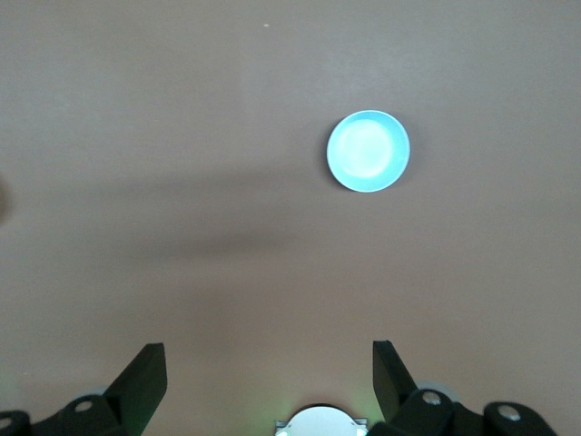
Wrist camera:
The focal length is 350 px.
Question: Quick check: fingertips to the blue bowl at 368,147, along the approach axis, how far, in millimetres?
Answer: 401 millimetres

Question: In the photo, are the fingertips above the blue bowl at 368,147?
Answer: no

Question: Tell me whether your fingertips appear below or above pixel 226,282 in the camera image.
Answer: below

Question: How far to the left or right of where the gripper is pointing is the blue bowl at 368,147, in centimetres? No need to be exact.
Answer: right 13 centimetres

